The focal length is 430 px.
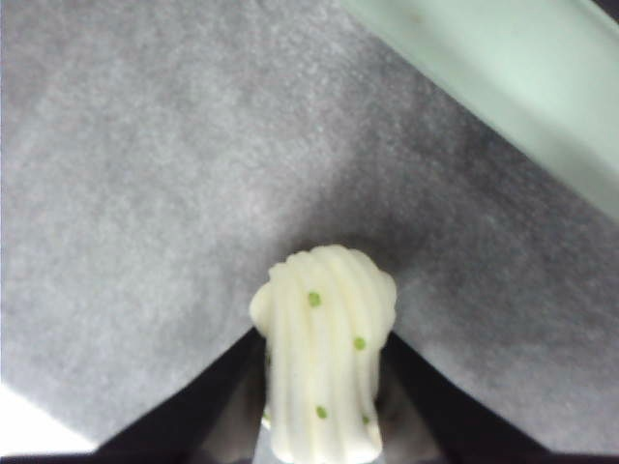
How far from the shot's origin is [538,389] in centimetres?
13.4

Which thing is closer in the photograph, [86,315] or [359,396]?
[359,396]

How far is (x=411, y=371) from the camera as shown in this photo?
9.1 cm

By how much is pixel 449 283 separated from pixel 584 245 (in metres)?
0.04

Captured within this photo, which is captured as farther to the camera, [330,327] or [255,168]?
[255,168]

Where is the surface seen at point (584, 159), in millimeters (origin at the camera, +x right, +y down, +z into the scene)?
(46, -12, 75)

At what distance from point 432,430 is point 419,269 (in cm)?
6.1

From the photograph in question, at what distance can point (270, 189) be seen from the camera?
12.4 centimetres

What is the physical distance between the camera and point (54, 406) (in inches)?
5.44

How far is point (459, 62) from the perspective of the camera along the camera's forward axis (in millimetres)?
74

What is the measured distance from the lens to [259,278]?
0.13 meters

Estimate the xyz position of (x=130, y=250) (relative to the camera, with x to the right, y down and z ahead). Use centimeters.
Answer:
(-5.5, 0.6, 12.9)

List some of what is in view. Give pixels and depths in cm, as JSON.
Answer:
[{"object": "ridged bun", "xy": [324, 358], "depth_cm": 10.0}]

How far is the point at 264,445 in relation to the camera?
0.14 m

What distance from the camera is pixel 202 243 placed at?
0.13m

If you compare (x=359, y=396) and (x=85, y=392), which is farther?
(x=85, y=392)

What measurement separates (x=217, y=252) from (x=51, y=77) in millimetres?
66

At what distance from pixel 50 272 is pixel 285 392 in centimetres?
8.2
